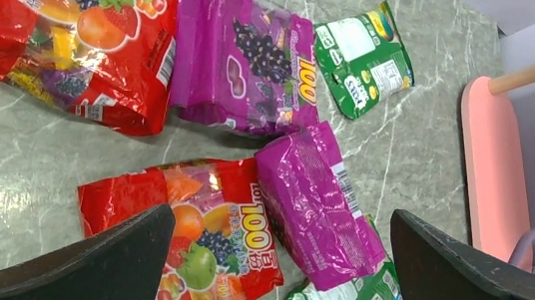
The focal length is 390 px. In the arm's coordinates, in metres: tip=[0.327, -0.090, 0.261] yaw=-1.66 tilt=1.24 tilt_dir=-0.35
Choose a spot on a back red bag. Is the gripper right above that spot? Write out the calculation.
Back red bag: at (72, 23)
Where the gripper would land: (123, 247)
Offset right in the picture ≈ -0.072 m
Offset up in the picture ≈ 0.159 m
Picture right, in the arm's axes = (cos(yaw), sin(yaw)) = (cos(-1.66), sin(-1.66)) = (-0.089, -0.996)
Picture up, in the arm's axes = (-sin(yaw), cos(yaw)) = (0.996, -0.089)
Move = offset right * picture right + offset up * picture up = -0.072 * (-0.089, -0.996) + 0.159 * (0.996, -0.089) = (0.165, 0.058) m
Target = tip + move = (0.327, -0.090) + (0.165, 0.058) = (0.492, -0.032) m
Length of the move = sqrt(0.165^2 + 0.058^2) = 0.175 m
Lined up (within 0.02 m)? 0.175 >= 0.02, so no
